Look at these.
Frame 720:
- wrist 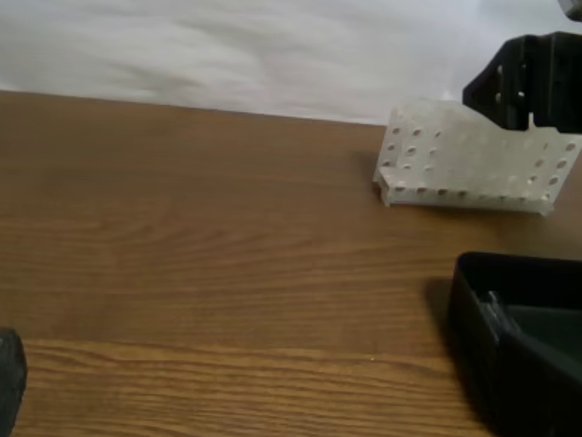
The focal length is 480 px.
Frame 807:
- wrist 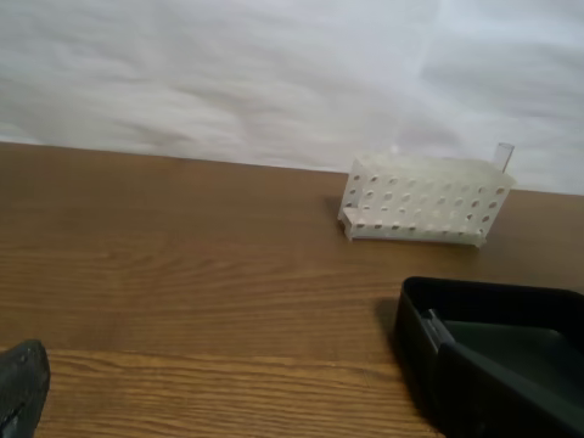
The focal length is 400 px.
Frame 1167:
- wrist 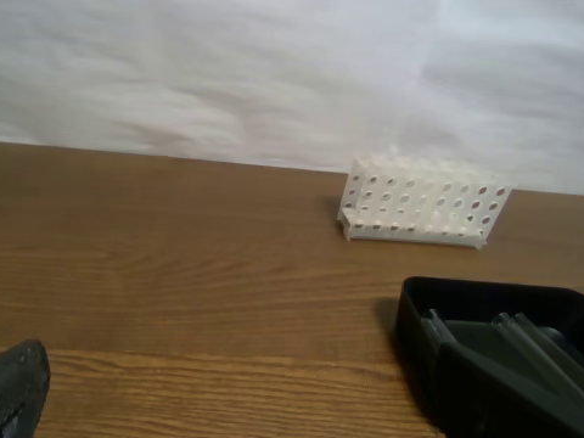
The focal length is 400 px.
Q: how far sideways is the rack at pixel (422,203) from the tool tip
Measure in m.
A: 0.206 m right
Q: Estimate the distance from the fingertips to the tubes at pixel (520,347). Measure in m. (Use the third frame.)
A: about 0.361 m
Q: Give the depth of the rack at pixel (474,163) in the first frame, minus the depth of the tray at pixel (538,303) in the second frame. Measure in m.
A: 0.104 m
